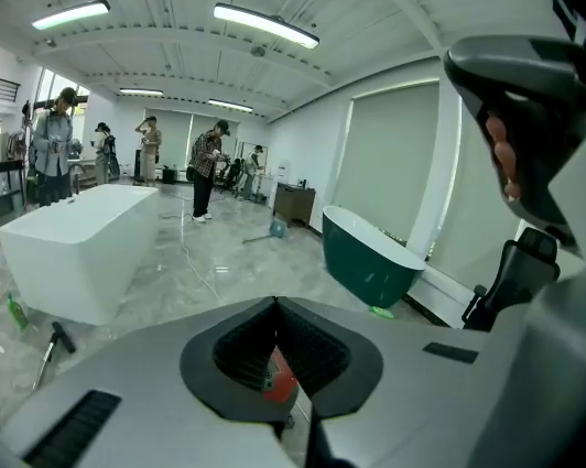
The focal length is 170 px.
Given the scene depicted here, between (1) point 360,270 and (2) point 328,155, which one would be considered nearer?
(1) point 360,270

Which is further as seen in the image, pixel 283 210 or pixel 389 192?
pixel 283 210

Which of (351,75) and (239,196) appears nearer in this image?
(351,75)

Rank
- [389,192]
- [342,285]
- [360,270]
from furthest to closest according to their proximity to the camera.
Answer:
[389,192] → [342,285] → [360,270]

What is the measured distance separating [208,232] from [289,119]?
3888 millimetres

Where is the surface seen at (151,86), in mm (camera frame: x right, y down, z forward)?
(-3290, -3474, 2202)

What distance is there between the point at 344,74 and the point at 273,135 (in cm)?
321.4

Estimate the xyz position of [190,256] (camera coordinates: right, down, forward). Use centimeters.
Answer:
(-103.7, 24.3, 150.5)

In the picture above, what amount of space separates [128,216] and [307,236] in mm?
2544

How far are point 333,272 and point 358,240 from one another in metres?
0.533

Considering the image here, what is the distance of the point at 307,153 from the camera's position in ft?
10.983

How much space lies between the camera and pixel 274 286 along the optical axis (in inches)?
58.20

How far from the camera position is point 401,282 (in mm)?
1302

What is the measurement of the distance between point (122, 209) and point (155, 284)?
0.617 m

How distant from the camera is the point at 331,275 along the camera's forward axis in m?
1.889

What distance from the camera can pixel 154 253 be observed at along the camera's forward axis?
1332mm

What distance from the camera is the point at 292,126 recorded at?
388.0cm

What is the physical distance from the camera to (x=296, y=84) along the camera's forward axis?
2.701 meters

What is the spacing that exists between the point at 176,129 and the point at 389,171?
5598mm

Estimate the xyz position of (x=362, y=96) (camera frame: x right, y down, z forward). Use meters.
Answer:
(1.203, -2.194, 2.116)

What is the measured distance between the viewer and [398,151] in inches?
73.49

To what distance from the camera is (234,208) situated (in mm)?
3521

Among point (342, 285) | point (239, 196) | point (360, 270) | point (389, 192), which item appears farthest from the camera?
point (239, 196)
